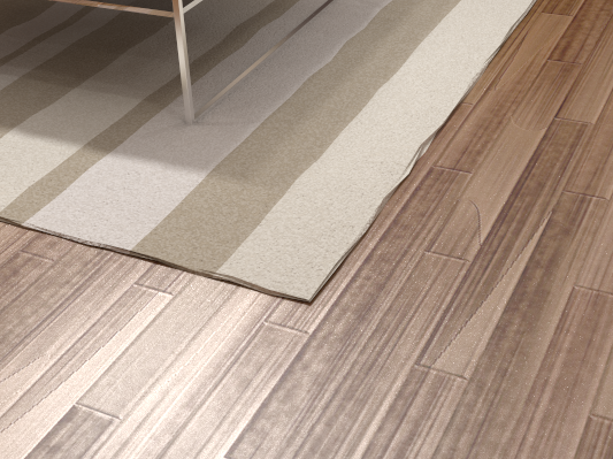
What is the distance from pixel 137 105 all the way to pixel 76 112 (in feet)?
0.47

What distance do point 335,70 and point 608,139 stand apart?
2.19 feet

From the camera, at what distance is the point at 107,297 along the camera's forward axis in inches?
69.0

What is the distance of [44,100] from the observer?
2396mm

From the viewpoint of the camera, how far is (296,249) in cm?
183

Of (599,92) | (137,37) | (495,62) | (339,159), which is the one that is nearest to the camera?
(339,159)

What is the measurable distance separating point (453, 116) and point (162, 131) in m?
0.64

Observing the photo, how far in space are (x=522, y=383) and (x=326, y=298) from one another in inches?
13.9

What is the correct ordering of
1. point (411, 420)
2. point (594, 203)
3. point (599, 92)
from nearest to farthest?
point (411, 420), point (594, 203), point (599, 92)

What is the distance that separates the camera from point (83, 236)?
74.7 inches

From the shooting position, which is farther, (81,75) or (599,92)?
(81,75)

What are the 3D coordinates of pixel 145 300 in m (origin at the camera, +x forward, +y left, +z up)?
(1.74, 0.28, -0.12)

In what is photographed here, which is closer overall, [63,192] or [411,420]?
[411,420]

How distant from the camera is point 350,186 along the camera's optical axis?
6.58ft

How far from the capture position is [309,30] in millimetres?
2672

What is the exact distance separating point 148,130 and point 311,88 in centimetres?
40

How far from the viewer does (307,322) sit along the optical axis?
1.68 metres

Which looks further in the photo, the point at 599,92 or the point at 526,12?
the point at 526,12

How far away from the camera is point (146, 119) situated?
228 centimetres

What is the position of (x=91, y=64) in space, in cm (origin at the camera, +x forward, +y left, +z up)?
(255, 55, 42)

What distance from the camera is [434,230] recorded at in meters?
1.88

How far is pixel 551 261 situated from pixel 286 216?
0.48 meters

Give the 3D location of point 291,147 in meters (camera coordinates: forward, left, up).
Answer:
(2.15, 0.03, 0.17)
